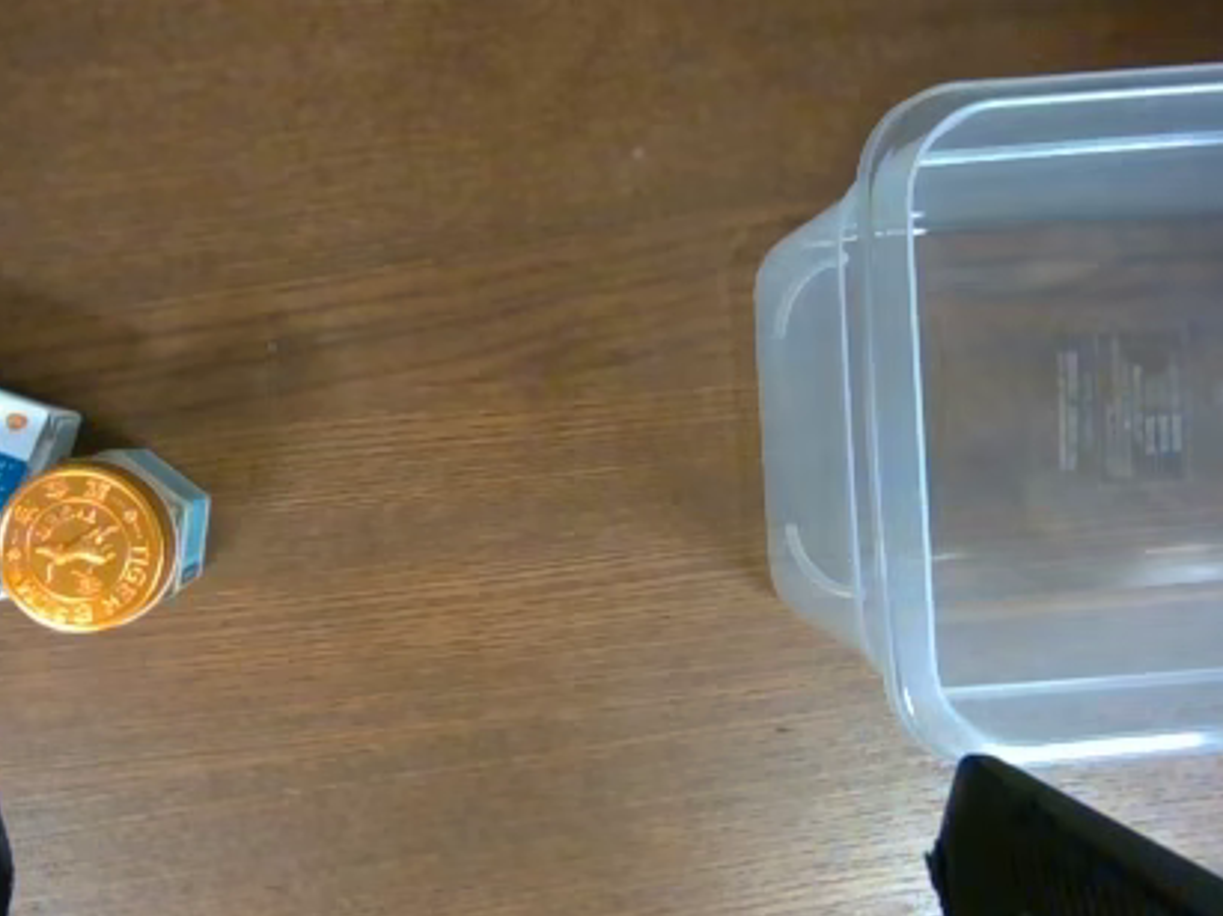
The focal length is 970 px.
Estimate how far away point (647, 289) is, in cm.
27.8
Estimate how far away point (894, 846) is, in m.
0.29
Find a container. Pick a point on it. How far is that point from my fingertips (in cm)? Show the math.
Where the fingertips would meet: at (474, 814), depth ≈ 9.5 cm
Container: at (1096, 307), depth ≈ 28.6 cm
Ahead = object depth - fingertip depth = 28.6 - 9.5 = 19.1 cm
Right of the fingertips ≈ 18.4 cm
Down from the fingertips ≈ -8.3 cm
Total distance = sqrt(ahead^2 + right^2 + down^2) = sqrt(19.1^2 + 18.4^2 + (-8.3)^2) = 27.8 cm
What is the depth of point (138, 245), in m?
0.27
